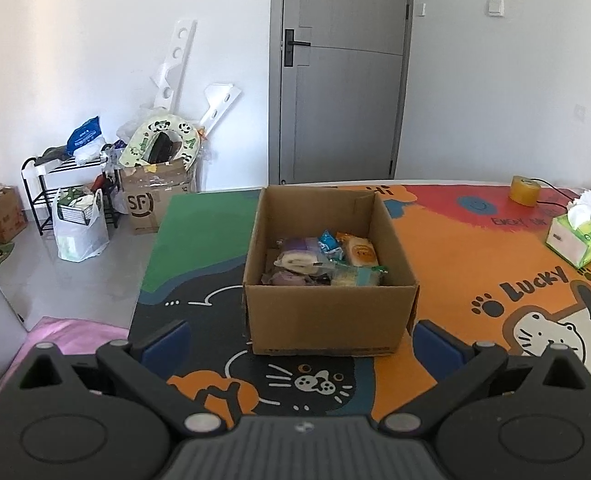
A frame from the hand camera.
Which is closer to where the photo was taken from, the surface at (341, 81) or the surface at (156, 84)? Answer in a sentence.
I'd say the surface at (156, 84).
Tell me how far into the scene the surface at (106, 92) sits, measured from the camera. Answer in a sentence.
It's about 1.66 m away.
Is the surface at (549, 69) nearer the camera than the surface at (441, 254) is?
no
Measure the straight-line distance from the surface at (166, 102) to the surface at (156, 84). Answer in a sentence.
The distance is about 0.13 m.
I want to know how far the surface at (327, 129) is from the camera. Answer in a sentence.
The depth is 2.06 m.
